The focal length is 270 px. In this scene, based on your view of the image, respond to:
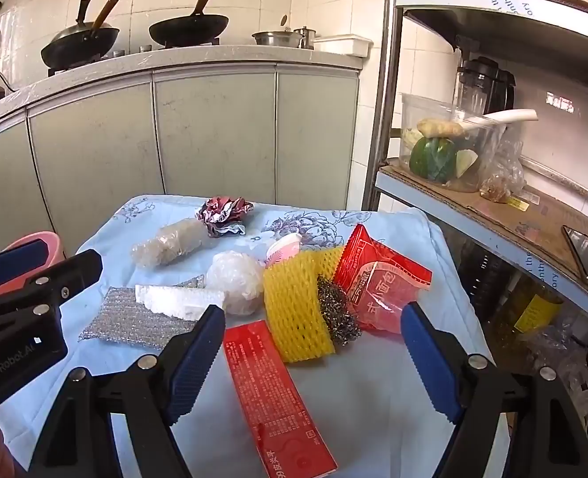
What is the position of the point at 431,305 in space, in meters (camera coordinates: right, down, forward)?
(0.143, 0.071, 0.254)

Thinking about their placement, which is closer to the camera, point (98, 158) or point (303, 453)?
point (303, 453)

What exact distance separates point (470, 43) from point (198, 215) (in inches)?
32.33

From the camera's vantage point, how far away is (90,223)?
0.66 metres

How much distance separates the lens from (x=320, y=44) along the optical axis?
90.9 cm

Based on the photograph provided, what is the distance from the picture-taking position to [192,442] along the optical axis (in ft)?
0.47

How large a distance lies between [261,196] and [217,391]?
2.776 ft

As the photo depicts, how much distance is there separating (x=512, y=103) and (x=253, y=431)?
0.70 m

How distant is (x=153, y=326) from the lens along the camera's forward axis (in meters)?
0.22

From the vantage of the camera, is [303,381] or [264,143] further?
[264,143]

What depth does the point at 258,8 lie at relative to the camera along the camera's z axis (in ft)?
3.40

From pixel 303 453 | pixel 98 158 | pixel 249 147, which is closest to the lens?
pixel 303 453

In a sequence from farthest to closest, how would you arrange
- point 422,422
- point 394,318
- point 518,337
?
point 518,337 > point 394,318 > point 422,422

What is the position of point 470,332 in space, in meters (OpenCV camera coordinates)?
(0.169, 0.093, 0.212)

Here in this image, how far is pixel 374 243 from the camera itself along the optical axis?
245 millimetres

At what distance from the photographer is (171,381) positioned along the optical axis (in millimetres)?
66

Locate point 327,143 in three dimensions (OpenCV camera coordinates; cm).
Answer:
(13.1, -38.2, 103.0)

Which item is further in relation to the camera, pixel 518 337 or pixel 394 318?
pixel 518 337

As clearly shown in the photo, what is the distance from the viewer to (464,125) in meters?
0.40

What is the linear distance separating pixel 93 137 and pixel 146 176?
211 mm

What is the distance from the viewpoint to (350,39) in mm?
784

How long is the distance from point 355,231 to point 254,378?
0.15 meters

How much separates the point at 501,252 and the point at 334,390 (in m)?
0.36
